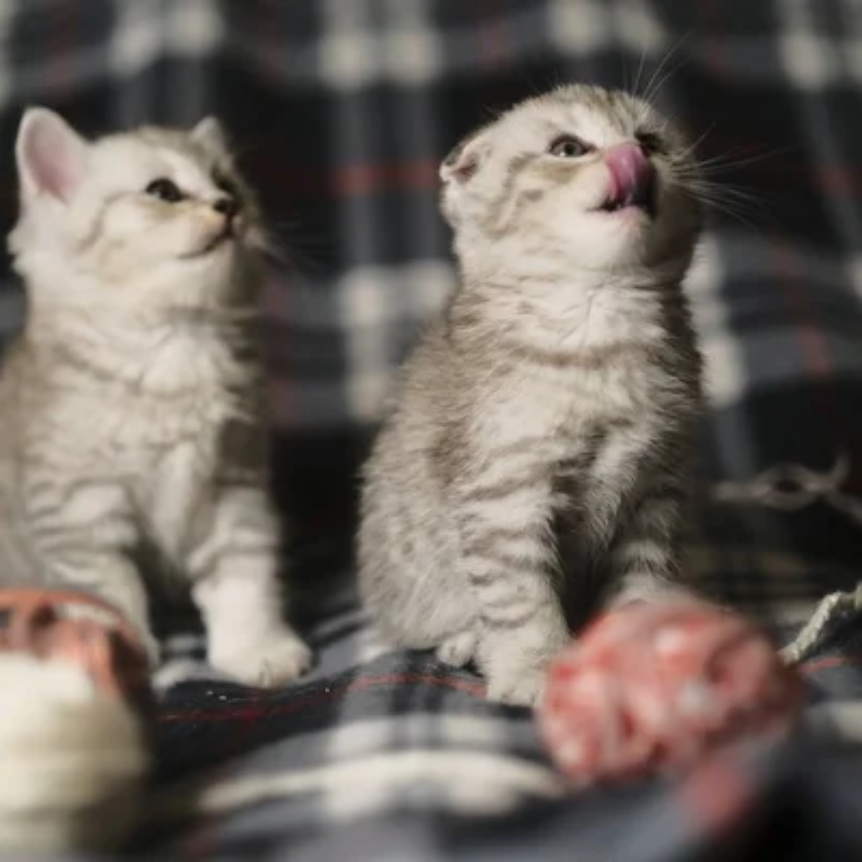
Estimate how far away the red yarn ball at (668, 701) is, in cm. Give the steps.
Edges: (543, 741), (764, 636)
True size ~ 5.7 cm
Apparent size = sqrt((764 - 543)**2 + (741 - 636)**2) = 245 px
Focal length ~ 1980 px
Depth = focal length * true size / apparent size = 1980 * 5.7 / 245 = 46.1 cm
